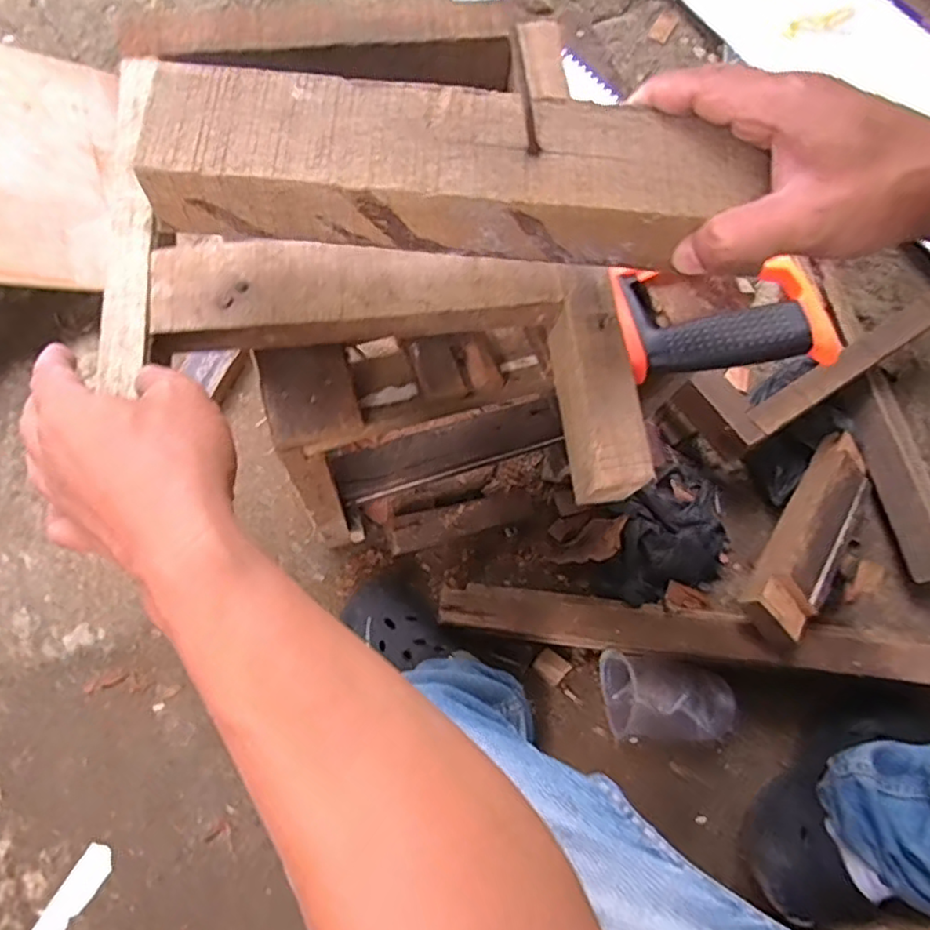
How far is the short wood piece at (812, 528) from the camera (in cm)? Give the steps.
Opposite edges: (856, 445), (761, 635)
True span ≈ 23.8 cm
Apparent span = √((856 - 761)² + (635 - 445)²) = 212 px
Focal length ≈ 630 px
Depth = focal length · true span / apparent span = 630 · 23.8 / 212 = 70.7 cm
